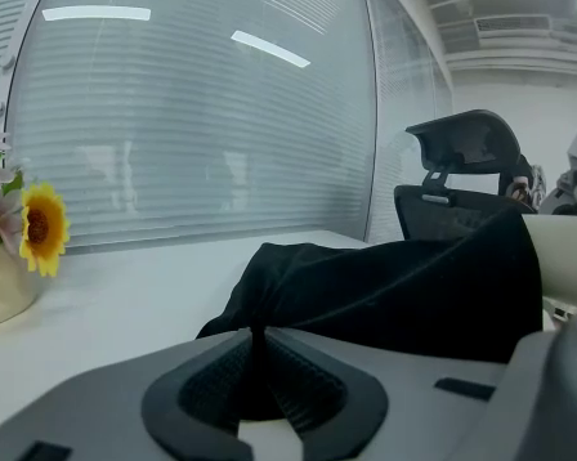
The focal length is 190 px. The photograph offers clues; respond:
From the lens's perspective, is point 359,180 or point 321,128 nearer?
point 321,128

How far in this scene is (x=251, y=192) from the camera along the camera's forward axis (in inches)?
18.36

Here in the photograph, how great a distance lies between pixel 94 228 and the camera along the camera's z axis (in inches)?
10.13

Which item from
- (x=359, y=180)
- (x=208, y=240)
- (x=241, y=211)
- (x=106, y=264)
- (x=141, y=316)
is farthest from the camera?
(x=359, y=180)

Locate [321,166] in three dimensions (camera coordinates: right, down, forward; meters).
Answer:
(0.105, -0.198, 0.593)

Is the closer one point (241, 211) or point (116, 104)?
point (116, 104)

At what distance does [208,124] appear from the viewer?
0.357m

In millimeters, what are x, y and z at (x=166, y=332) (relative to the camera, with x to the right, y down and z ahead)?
(-107, 95, 142)

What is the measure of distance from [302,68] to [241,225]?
48.2 cm

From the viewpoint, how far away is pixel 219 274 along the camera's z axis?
27.1 cm

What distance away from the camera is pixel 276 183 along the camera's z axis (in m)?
0.506

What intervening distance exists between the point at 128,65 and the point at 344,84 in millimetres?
642

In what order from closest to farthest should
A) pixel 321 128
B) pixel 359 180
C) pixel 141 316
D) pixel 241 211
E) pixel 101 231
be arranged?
pixel 141 316 → pixel 101 231 → pixel 241 211 → pixel 321 128 → pixel 359 180

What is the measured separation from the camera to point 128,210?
29.6 centimetres

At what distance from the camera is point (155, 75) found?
0.259m

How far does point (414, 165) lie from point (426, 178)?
2.396ft

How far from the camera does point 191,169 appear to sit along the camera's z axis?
361 mm

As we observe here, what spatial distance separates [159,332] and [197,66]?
1.575ft

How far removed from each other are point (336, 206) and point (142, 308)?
636 mm

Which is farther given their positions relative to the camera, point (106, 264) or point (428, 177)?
point (428, 177)

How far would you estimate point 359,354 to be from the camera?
0.072 metres

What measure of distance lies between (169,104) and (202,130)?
8.7cm

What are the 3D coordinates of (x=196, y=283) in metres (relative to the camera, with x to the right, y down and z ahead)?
(-0.121, 0.073, 0.234)
